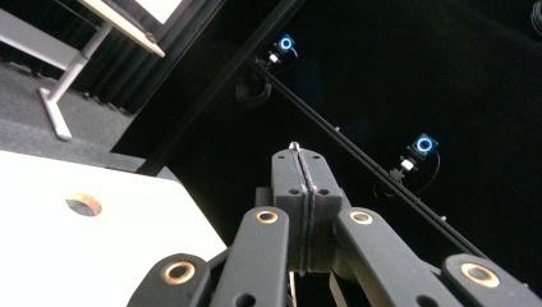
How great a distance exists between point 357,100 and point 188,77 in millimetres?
883

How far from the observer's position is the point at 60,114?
5.523 ft

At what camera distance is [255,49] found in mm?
1510

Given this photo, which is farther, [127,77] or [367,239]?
[127,77]

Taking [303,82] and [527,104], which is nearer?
[527,104]

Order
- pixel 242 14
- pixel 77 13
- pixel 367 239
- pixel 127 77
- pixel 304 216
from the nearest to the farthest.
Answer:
pixel 367 239
pixel 304 216
pixel 242 14
pixel 77 13
pixel 127 77

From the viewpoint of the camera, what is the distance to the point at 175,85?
1468 mm

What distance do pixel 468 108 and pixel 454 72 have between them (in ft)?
0.565

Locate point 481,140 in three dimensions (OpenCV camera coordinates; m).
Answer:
(0.871, -0.058, 1.139)

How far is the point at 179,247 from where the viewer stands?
0.442m

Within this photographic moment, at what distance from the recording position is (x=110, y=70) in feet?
7.148

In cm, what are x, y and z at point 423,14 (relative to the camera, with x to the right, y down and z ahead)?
(71.8, -65.4, 129.3)

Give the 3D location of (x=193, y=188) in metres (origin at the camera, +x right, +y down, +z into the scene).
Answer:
(-0.463, 0.208, 1.665)

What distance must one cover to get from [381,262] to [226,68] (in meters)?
1.600

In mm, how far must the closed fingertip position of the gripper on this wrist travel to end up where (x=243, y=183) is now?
1437

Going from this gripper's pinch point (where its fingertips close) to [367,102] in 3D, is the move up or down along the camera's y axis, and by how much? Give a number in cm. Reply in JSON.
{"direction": "up", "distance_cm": 25.4}

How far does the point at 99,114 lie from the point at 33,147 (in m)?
0.835

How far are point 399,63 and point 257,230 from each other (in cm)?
145.5

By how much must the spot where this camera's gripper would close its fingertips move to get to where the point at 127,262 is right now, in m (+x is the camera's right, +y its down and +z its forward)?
(-0.190, 0.129, 0.232)

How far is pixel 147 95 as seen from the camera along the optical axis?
2.461 metres

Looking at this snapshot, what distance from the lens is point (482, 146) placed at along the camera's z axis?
3.722 ft

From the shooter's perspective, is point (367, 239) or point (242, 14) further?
point (242, 14)

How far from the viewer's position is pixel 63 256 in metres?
0.292

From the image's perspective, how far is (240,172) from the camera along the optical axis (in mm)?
1550

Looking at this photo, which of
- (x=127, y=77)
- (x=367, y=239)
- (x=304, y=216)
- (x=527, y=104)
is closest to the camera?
(x=367, y=239)

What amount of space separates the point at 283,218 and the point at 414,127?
1344 millimetres

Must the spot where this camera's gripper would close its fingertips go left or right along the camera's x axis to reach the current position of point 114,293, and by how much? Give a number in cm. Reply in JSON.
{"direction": "left", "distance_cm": 18.0}
